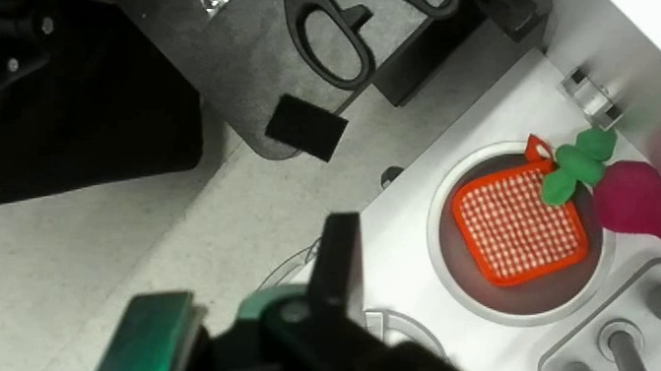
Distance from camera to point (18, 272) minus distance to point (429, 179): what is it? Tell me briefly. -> Point (18, 272) sits 633 mm further back.
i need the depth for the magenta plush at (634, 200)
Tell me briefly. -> Close to 563 mm.
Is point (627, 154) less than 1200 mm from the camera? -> Yes.
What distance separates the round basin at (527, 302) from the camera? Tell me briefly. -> Around 621 mm.
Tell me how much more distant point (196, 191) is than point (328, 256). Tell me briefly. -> by 1024 mm
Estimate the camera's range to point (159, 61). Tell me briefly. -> It's roughly 857 mm from the lens.
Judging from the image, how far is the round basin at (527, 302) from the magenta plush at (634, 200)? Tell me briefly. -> Estimated: 131 mm.
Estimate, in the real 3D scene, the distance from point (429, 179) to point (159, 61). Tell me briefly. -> I'd say 381 mm.
